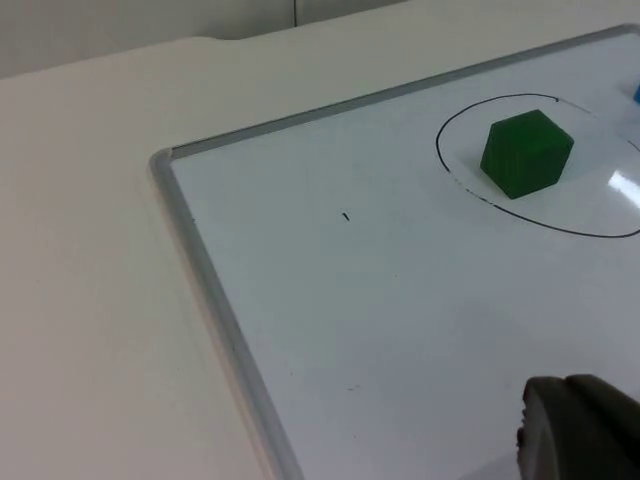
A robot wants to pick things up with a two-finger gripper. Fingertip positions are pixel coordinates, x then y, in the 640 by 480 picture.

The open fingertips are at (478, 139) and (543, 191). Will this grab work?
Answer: Yes

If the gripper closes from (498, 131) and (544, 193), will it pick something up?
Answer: Yes

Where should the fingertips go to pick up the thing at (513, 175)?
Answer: [[477, 145], [572, 175]]

